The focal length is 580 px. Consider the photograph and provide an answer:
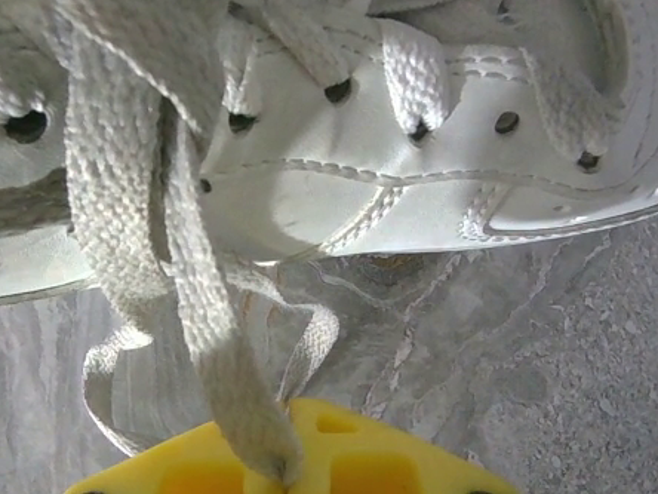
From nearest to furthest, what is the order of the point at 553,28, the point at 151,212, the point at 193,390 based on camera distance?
the point at 151,212 → the point at 553,28 → the point at 193,390

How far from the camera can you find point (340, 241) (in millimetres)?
99

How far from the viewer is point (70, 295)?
0.152 metres

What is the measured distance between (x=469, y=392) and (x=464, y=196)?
87mm

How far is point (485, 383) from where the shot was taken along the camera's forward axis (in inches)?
6.48

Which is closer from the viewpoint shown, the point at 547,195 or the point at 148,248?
the point at 148,248

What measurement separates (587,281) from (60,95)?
0.147 metres

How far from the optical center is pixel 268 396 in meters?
0.063

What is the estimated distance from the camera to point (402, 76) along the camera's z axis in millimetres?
76

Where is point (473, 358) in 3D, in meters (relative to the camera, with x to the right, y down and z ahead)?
(0.039, 0.030, 0.163)

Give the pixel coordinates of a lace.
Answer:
(193, 313)

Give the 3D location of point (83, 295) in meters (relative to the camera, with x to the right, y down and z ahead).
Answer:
(-0.066, 0.013, 0.152)

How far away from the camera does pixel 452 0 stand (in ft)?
0.258

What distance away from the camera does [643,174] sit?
0.096 m

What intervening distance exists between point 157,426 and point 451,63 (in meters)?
0.126

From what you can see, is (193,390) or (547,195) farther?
(193,390)

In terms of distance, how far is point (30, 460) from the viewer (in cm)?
15.6

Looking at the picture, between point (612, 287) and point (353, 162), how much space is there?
0.367ft
